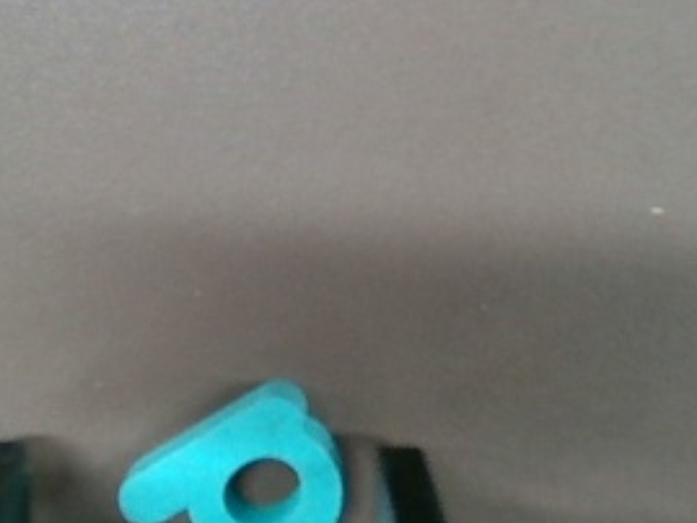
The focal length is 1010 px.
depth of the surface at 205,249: 15.8 centimetres.
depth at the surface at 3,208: 15.6 centimetres.
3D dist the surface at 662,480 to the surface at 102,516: 9.0 centimetres.
